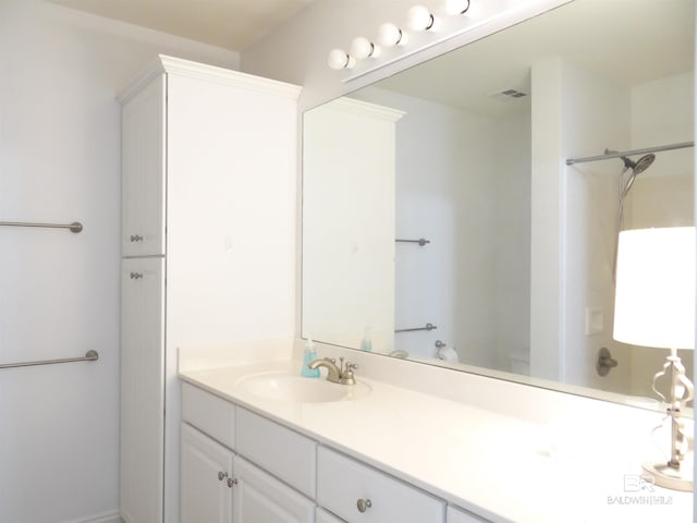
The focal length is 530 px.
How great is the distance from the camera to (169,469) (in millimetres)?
2051

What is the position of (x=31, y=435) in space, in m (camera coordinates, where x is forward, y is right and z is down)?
(2.27, -1.37, 0.75)

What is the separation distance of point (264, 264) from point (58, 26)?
1385mm

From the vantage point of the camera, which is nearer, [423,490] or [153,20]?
[423,490]

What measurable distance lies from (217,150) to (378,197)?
2.22 feet

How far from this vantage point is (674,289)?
97cm

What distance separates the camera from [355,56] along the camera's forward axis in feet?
6.40

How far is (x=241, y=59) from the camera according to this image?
279cm

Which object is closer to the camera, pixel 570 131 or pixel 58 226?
pixel 570 131

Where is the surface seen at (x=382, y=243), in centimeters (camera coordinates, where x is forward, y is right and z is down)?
(209, 14, -7)

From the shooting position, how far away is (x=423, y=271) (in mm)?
1905

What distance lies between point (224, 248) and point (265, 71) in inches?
39.2

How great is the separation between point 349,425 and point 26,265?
169 centimetres

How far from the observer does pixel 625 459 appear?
3.83ft

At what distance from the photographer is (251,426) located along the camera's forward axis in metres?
1.61

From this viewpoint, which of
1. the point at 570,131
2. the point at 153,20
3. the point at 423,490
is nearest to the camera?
the point at 423,490

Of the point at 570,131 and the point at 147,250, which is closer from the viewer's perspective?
the point at 570,131

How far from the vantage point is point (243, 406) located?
1646 mm

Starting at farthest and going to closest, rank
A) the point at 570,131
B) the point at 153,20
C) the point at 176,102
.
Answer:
1. the point at 153,20
2. the point at 176,102
3. the point at 570,131

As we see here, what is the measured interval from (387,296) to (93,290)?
53.6 inches

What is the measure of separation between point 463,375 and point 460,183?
62 cm

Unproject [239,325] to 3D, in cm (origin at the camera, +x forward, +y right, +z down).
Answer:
(221, -46, 27)

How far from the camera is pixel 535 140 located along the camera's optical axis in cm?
149
